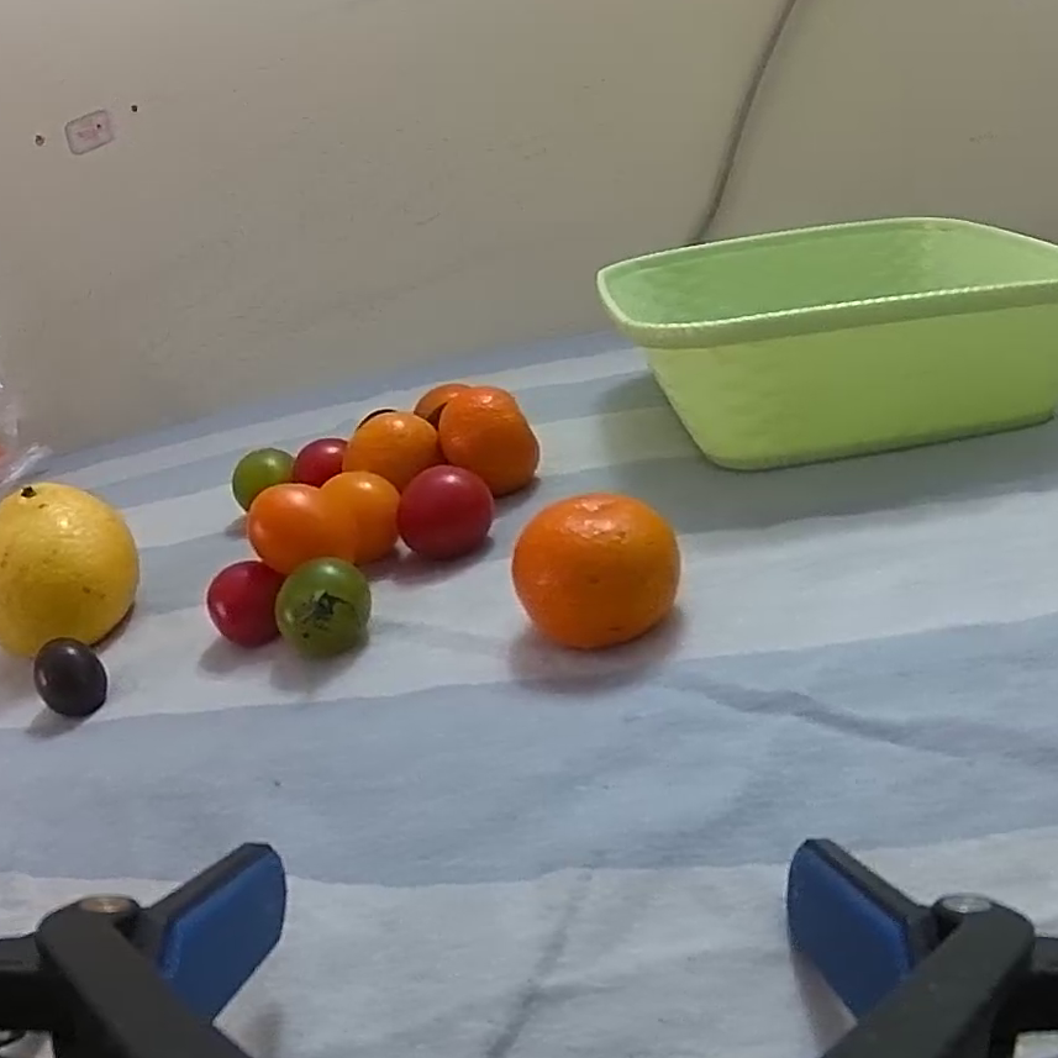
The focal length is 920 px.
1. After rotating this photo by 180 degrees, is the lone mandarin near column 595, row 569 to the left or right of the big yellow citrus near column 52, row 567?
left
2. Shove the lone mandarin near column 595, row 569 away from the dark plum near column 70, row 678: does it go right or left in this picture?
right
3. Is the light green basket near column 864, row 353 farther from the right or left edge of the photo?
left
